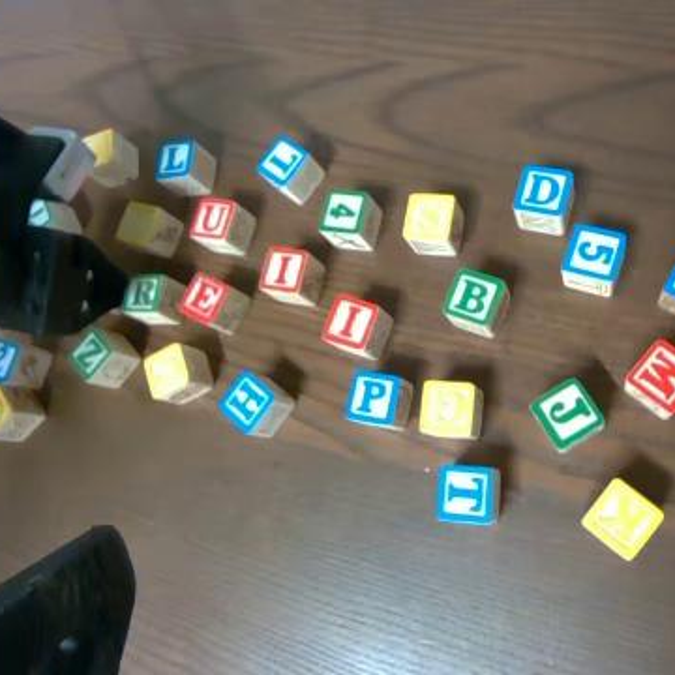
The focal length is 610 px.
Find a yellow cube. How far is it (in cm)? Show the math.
Position in the image: (621, 518)
Edges: (605, 542), (640, 496)
Size in the image = √((640 - 605)² + (542 - 496)²) = 58 px
True size ≈ 3.0 cm
Distance from the camera = focal length × true size / size in the image = 610 × 3.0 / 58 = 31.6 cm
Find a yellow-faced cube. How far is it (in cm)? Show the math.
Position in the image: (450, 402)
Edges: (422, 409), (480, 409)
Size in the image = 480 - 422 = 58 px
True size ≈ 3.3 cm
Distance from the camera = focal length × true size / size in the image = 610 × 3.3 / 58 = 34.7 cm
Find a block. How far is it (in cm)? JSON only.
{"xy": [662, 381], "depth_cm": 31.8}
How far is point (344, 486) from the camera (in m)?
0.384
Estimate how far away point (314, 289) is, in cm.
41.0
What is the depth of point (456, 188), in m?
0.412
